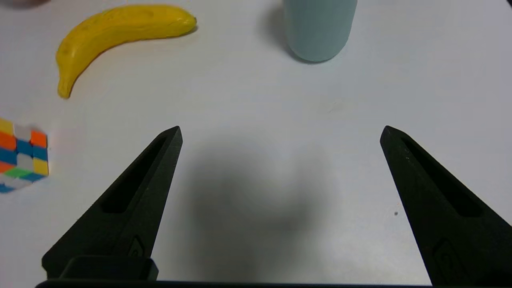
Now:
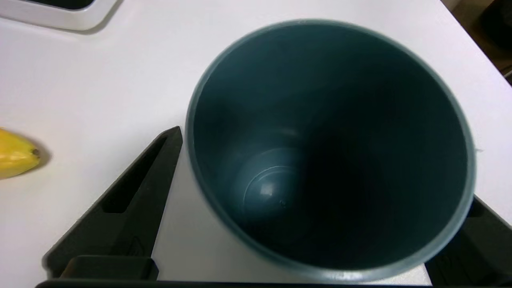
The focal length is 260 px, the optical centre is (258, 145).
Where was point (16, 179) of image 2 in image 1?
[181, 38]
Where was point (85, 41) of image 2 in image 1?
out of view
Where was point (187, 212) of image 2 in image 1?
[266, 48]
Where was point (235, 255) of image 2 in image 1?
[291, 65]
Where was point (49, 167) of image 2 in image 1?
[195, 32]
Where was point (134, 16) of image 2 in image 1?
out of view
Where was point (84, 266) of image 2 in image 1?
on the gripper
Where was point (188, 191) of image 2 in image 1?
[266, 39]
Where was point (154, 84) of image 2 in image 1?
out of view
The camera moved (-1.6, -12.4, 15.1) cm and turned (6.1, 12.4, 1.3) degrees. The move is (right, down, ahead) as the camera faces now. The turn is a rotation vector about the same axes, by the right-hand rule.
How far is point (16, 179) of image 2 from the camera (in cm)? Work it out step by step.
Match in image 1: (181, 38)
Lens distortion: small
With the camera's turn undone = (181, 38) rotated by (-6.1, -12.4, -1.3) degrees = (117, 63)
Disparity in y = 63 - 179 = -116 px
Pixels from centre = 63 - 145 = -82 px
Depth = (focal length × move down - pixels from centre × move ahead) / disparity = (260 × (-12.4) - (-82) × 15.1) / (-116) = (-3224 - (-1238.2)) / (-116) = -1985.8 / (-116) = 17.1 cm
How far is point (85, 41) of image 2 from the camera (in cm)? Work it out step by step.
Match in image 1: out of view, so can't triangulate
Estimated depth ≈ 22.1 cm
